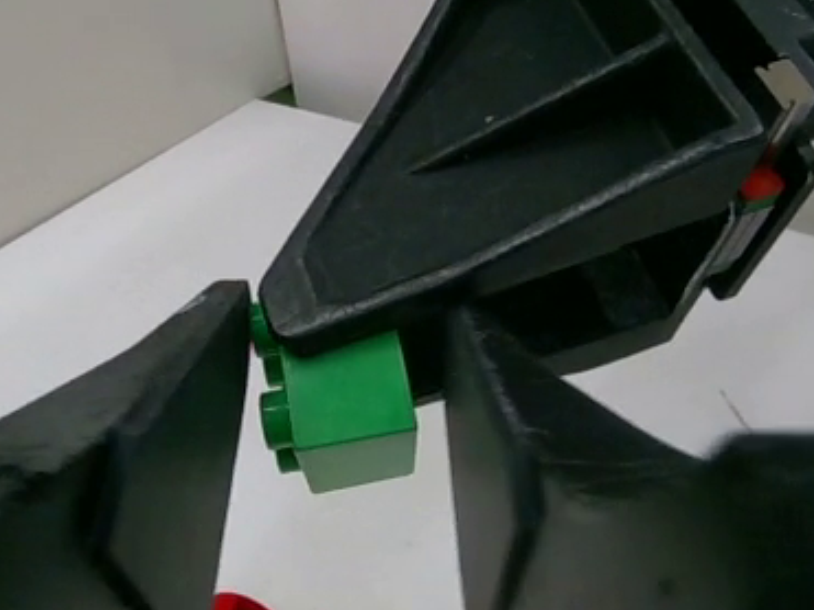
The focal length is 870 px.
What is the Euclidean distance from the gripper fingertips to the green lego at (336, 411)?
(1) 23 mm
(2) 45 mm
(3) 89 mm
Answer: 1
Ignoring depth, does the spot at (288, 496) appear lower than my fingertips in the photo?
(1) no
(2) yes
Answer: 2
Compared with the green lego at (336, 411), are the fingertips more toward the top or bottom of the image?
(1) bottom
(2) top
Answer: 2
